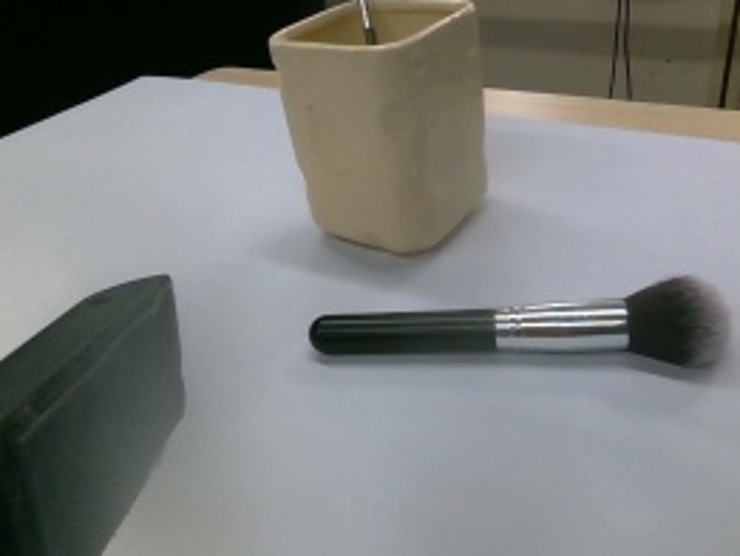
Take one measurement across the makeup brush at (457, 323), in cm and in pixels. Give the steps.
Real size: about 15.8 cm
Opposite edges: (313, 323), (721, 323)
Size in the image = 721 - 313 = 408 px
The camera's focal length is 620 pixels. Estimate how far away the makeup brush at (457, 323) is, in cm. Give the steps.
Distance from the camera = focal length * real size / size in the image = 620 * 15.8 / 408 = 24.0 cm
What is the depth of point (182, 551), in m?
0.20
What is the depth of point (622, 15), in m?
1.39
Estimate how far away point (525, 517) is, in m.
0.19
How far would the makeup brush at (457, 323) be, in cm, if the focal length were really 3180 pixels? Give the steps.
Distance from the camera = focal length * real size / size in the image = 3180 * 15.8 / 408 = 123.1 cm
